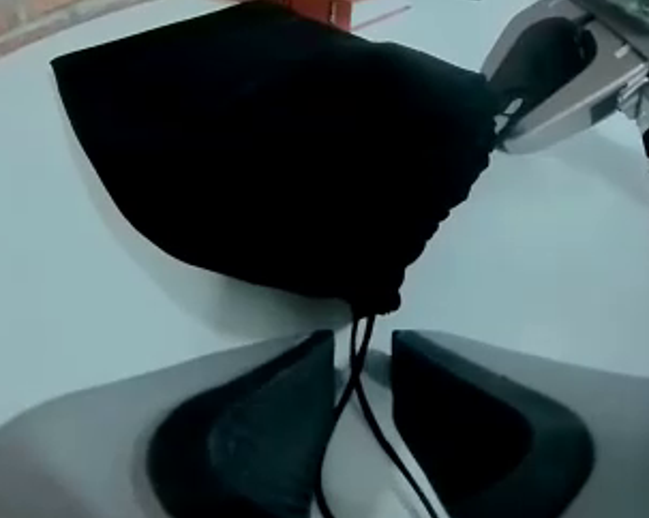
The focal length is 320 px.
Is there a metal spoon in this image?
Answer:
No
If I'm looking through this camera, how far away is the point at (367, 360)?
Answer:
Roughly 128 mm.
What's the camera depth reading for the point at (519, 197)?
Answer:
164 mm or so.
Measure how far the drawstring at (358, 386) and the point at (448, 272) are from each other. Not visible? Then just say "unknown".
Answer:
Around 60 mm.
